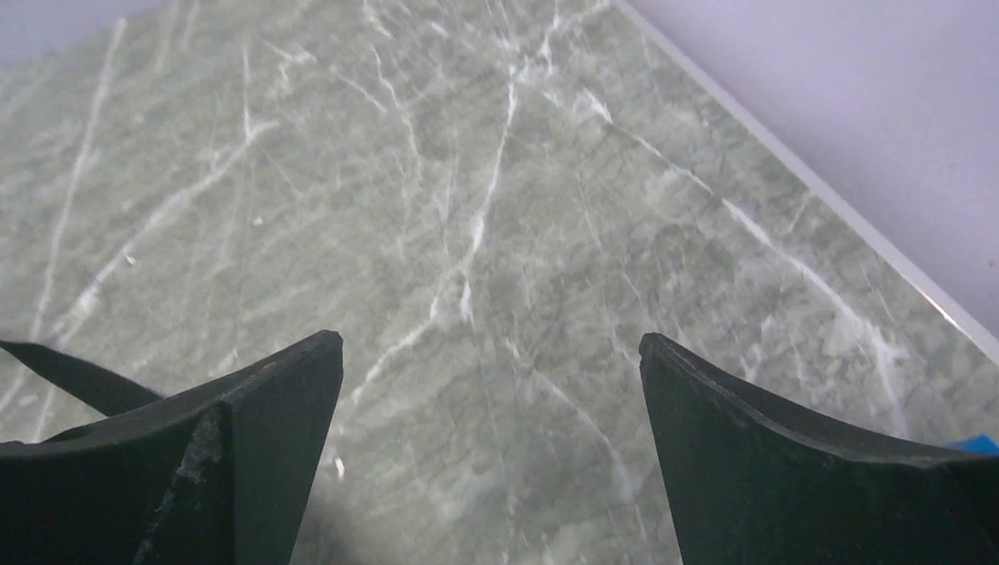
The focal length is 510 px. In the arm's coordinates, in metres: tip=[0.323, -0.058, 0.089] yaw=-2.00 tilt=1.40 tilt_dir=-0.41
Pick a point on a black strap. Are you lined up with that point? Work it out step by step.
Black strap: at (116, 394)
Going straight down, the gripper lands at: (524, 418)
Offset right in the image ≈ -0.202 m
Offset up in the image ≈ 0.018 m
Image right, in the arm's axes = (cos(yaw), sin(yaw)) = (cos(-2.00), sin(-2.00)) = (-0.416, -0.909)
Image up, in the arm's axes = (-sin(yaw), cos(yaw)) = (0.909, -0.416)
Move = offset right · image right + offset up · image up = -0.202 · (-0.416, -0.909) + 0.018 · (0.909, -0.416) = (0.100, 0.176) m
Target = tip + move = (0.323, -0.058) + (0.100, 0.176) = (0.423, 0.118) m
Distance to move = √(0.100² + 0.176²) = 0.202 m
Lined up (within 0.02 m)? 0.202 ≥ 0.02, so no
